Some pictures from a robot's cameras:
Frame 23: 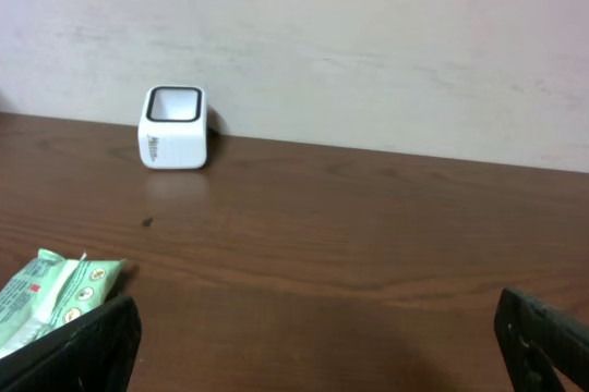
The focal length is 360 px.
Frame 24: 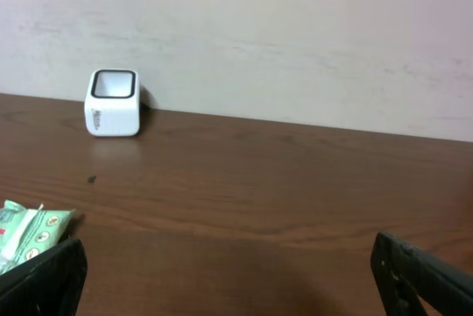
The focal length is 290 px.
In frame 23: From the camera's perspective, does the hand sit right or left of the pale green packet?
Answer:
right
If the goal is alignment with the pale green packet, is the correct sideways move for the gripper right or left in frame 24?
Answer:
left
